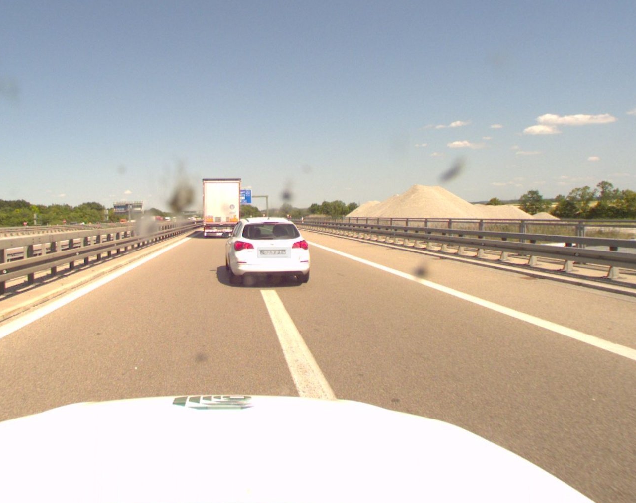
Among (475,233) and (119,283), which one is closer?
(119,283)

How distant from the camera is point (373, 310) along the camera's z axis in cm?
805

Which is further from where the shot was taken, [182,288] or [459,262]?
[459,262]

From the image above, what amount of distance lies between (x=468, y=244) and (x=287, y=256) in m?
9.05

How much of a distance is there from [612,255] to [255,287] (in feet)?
23.4

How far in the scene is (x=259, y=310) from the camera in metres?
7.78

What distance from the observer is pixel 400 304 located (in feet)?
28.5

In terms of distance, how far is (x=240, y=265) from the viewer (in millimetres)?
9472

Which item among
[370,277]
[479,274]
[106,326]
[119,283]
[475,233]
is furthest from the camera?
[475,233]

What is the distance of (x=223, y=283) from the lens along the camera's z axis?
10.7 metres

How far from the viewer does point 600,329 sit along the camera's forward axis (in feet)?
23.6

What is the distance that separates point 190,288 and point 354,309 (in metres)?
3.82

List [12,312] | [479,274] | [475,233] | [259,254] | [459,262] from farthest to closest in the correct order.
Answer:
[475,233], [459,262], [479,274], [259,254], [12,312]

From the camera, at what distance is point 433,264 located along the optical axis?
15545 millimetres

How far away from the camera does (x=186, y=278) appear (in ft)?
37.9

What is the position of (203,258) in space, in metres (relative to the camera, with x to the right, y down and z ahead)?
(-4.13, 0.29, 16.86)

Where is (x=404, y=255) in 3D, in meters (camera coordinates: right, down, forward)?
(2.90, 0.10, 18.68)

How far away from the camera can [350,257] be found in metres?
17.7

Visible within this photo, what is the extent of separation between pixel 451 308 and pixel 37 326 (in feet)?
20.7

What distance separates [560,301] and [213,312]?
5.81m

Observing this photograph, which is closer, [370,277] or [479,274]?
[370,277]

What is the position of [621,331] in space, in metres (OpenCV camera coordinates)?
(3.64, 0.95, 7.17)

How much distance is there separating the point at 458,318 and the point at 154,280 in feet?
21.9
